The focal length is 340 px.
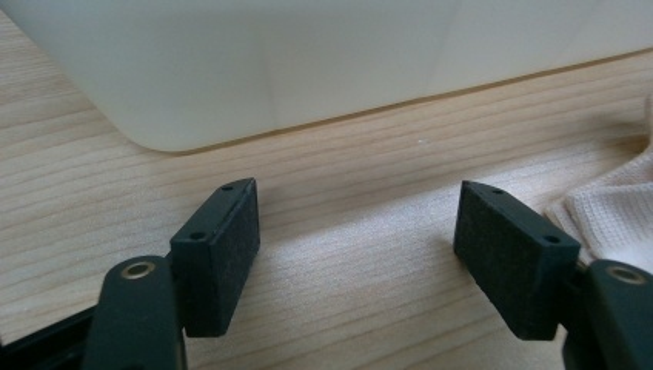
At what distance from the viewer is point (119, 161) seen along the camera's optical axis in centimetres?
12.1

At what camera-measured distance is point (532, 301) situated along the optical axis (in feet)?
0.216

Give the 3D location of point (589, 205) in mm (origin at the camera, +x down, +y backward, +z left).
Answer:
(6, -102, -81)

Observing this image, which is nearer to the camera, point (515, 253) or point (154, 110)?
point (515, 253)

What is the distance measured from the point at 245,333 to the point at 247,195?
4.1 centimetres

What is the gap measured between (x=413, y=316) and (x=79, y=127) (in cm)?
13.9

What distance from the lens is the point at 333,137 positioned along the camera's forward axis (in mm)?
128

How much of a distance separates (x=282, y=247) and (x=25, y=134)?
110 millimetres

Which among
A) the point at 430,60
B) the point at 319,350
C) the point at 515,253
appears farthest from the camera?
the point at 430,60

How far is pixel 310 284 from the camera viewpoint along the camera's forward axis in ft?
0.331

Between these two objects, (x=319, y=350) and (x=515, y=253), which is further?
(x=319, y=350)

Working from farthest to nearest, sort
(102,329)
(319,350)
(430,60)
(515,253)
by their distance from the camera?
(430,60) > (319,350) > (515,253) > (102,329)

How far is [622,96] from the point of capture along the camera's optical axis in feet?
0.460

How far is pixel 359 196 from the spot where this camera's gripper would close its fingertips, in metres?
0.005

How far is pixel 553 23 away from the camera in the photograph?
11.5 cm

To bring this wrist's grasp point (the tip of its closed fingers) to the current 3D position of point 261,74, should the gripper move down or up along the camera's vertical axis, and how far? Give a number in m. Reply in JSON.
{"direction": "up", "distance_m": 0.040}

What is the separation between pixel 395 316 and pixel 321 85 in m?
0.075

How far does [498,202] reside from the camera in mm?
78

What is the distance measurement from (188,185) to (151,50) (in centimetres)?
4.9

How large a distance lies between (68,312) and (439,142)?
133 millimetres

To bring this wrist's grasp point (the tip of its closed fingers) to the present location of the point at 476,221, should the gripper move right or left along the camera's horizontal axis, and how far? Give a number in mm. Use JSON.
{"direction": "right", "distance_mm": 28}

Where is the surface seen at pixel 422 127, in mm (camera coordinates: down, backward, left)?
(-23, -131, -38)

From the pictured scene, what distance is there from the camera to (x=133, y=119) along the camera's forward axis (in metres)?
0.102

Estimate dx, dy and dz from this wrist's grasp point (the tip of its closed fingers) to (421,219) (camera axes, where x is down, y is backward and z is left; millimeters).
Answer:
(4, 2, -22)

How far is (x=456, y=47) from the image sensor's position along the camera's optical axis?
111 millimetres

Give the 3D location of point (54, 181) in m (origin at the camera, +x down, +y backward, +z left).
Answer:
(-0.002, -0.117, 0.096)
